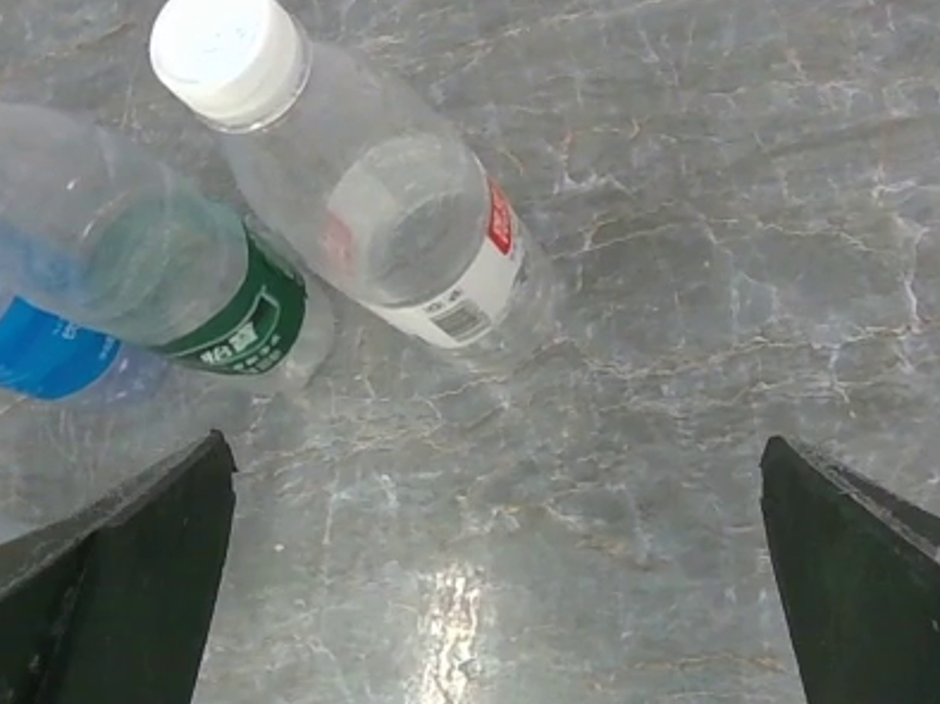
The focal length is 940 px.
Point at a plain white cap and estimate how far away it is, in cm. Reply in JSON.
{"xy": [227, 20], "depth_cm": 21.3}
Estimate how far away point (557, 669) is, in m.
0.37
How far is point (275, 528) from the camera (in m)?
0.42
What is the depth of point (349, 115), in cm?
24.2
